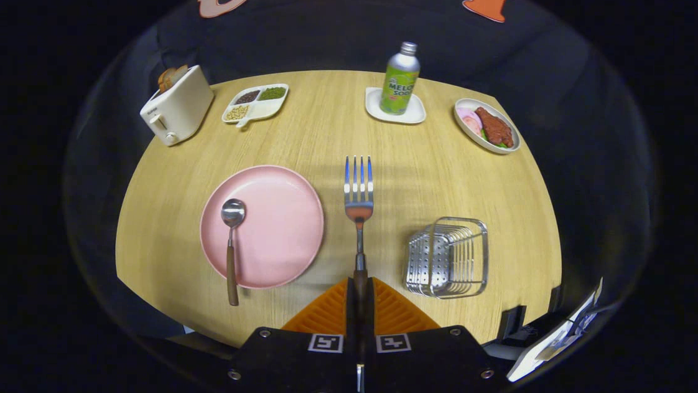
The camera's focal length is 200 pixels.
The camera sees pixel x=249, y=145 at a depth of 37.1 cm.
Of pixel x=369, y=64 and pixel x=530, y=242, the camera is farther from pixel x=369, y=64.
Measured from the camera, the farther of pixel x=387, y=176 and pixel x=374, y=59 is pixel x=374, y=59.
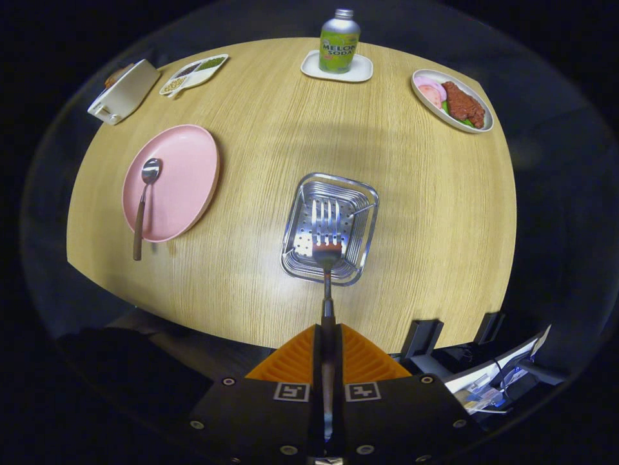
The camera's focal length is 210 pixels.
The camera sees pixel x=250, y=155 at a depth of 28.8 cm.
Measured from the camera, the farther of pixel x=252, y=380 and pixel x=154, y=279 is pixel x=154, y=279.
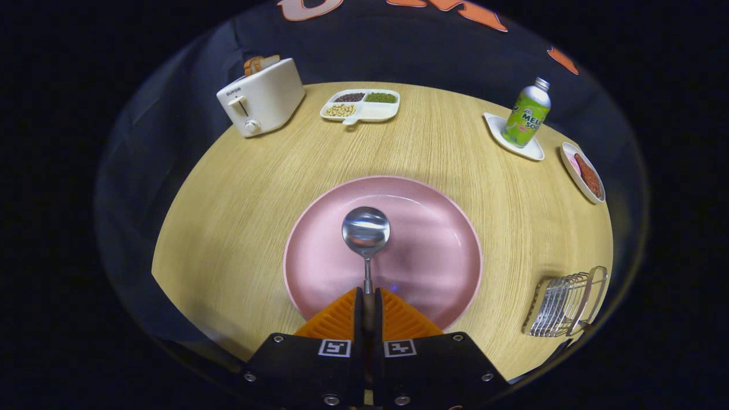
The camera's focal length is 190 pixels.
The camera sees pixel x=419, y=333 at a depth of 7.6 cm.
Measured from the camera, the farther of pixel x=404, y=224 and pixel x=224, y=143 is pixel x=224, y=143.
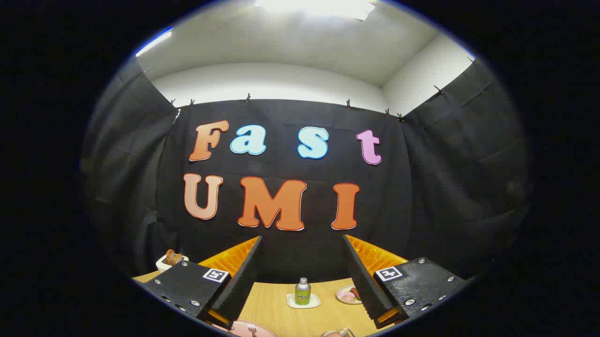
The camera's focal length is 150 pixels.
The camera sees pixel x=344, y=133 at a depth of 91.3 cm.
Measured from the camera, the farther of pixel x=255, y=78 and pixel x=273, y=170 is pixel x=255, y=78.
